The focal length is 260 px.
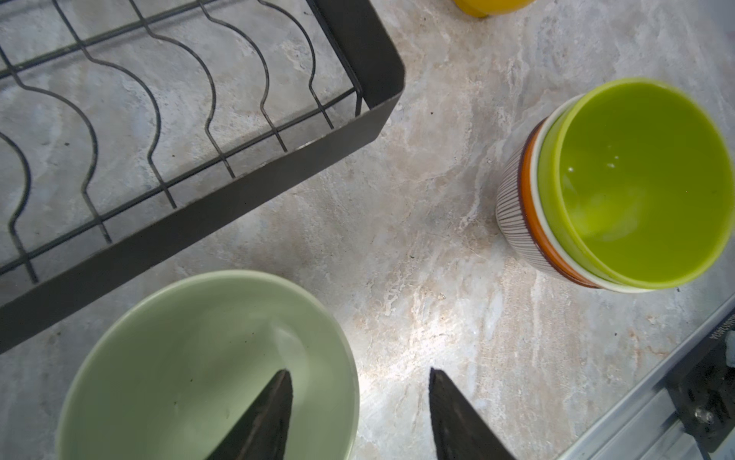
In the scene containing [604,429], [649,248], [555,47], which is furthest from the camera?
[555,47]

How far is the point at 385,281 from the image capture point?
0.191m

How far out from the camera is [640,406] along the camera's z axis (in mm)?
228

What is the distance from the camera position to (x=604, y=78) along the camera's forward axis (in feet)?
0.874

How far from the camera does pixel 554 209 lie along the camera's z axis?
142 mm

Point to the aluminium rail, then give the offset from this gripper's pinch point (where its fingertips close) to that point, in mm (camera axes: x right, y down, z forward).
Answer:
(636, 418), offset (243, 101, 131)

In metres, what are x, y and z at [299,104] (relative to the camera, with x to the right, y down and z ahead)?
(-0.046, -0.089, 0.188)

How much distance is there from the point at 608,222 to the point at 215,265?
10.90 inches

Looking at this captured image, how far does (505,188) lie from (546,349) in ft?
0.453

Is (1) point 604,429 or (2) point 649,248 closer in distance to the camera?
(2) point 649,248

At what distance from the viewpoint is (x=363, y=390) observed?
0.180 metres

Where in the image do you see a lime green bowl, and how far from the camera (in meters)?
(644,179), 0.179 meters

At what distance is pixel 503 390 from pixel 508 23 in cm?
30.9

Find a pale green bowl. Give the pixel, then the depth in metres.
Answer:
(190, 358), 0.147 metres

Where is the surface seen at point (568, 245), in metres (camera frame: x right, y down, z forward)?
(0.115, 0.006, 0.143)

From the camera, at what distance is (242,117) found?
0.177m

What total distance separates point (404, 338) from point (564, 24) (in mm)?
334

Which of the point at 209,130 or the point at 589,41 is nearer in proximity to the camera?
the point at 209,130

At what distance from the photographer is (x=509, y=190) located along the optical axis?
0.168 m

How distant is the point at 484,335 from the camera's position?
20.4 centimetres
